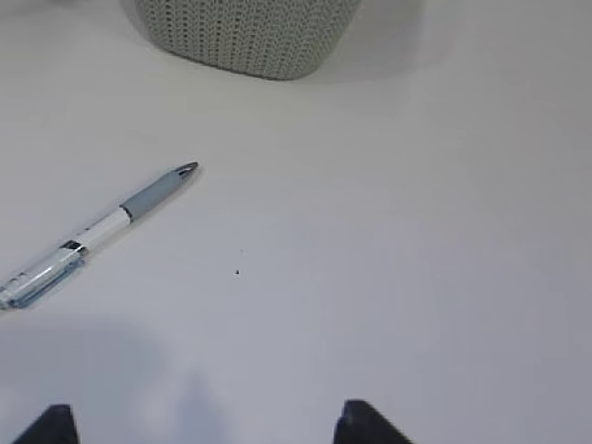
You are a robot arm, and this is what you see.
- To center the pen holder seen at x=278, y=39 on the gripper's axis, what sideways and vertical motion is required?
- Approximately 2 in to the right and 2 in up.
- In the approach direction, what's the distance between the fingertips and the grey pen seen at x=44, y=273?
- The grey pen seen at x=44, y=273 is 8 in ahead.
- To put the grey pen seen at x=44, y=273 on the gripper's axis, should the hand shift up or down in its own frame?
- In the tool frame, the vertical direction toward the grey pen seen at x=44, y=273 is down.
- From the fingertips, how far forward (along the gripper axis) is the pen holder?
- 12 in.
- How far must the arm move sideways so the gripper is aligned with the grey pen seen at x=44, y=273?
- 3 in to the left, roughly.
